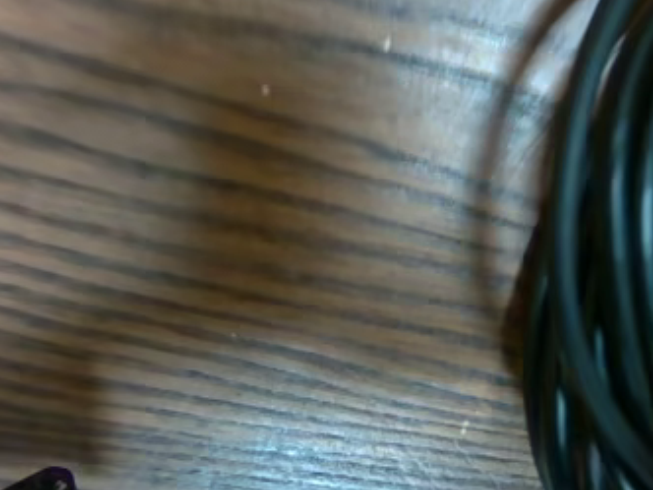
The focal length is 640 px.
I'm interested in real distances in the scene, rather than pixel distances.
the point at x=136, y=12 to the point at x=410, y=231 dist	5.1 centimetres
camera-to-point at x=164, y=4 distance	9.7 centimetres
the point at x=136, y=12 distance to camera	9.7 centimetres
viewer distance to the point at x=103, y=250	10.4 centimetres
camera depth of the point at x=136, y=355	10.6 centimetres
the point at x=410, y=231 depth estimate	10.3 centimetres
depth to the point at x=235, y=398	10.8 centimetres
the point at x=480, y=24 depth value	9.7 centimetres
